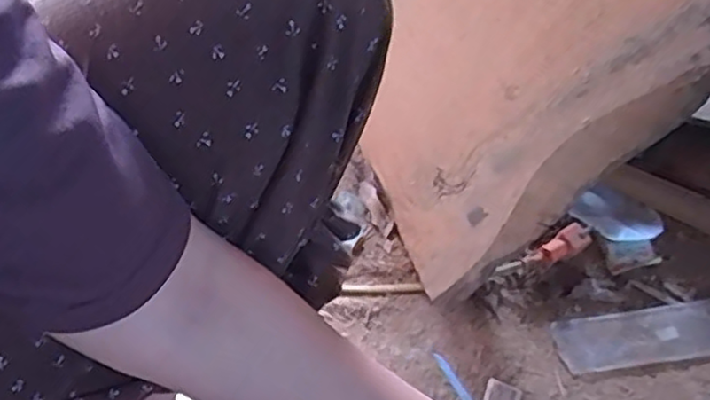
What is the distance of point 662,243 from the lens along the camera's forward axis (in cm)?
77.4

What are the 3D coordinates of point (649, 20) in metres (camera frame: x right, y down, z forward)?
(0.206, -0.127, 0.505)

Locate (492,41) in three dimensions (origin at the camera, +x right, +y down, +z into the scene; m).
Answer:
(0.123, -0.145, 0.638)

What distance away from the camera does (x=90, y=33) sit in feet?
0.983

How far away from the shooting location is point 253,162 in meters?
0.323

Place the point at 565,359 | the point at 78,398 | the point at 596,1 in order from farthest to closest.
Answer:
the point at 565,359
the point at 596,1
the point at 78,398

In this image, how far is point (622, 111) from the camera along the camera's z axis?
1.742 feet

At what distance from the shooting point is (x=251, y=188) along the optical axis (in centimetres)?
33.4

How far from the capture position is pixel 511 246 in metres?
0.627

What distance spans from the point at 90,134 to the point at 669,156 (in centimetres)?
71.1

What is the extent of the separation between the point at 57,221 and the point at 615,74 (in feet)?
1.405

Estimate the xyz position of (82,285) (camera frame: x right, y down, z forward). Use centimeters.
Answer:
(-10.8, 3.4, 26.2)

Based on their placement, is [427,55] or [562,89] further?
[427,55]

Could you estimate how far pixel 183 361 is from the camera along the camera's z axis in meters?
0.324

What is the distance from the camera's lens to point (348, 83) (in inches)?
13.41

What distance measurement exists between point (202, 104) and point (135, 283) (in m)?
0.086

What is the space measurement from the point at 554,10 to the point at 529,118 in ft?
0.295

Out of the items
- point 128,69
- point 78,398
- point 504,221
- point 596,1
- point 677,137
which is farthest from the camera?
point 677,137

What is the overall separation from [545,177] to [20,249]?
17.78 inches

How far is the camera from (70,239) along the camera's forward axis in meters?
0.251

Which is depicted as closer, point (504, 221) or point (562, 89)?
point (562, 89)

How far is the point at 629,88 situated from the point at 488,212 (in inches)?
6.78

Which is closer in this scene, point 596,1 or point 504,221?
point 596,1
